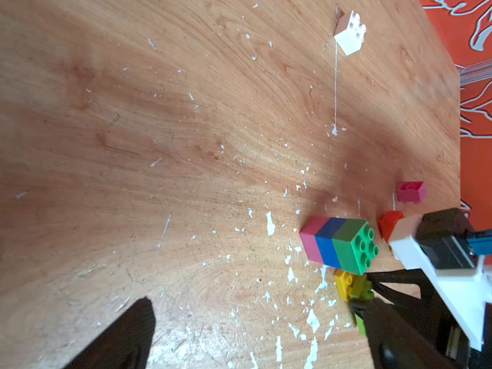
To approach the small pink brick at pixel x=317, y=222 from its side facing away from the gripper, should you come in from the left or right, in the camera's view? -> right
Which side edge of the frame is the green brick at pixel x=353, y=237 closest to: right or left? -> right
